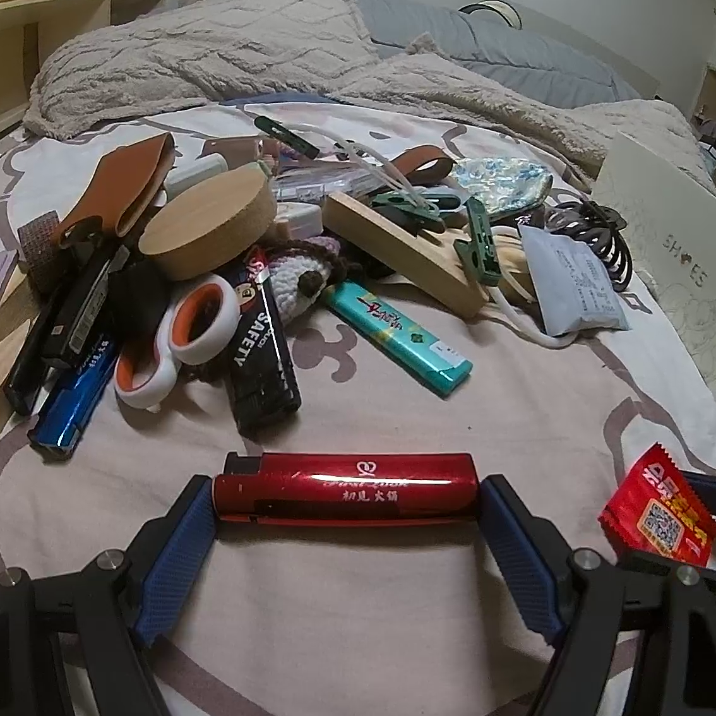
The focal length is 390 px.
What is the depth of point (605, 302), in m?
0.205
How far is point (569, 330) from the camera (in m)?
0.189
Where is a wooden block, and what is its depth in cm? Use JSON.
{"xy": [405, 254], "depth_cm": 18.6}
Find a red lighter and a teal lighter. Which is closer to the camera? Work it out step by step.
Red lighter: pixel (348, 488), depth ~ 10.9 cm
Teal lighter: pixel (396, 336), depth ~ 16.7 cm
Compare the depths: 10.9 < 16.7
Answer: red lighter
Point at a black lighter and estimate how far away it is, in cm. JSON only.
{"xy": [263, 362], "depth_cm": 14.0}
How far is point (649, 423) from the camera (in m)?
0.160
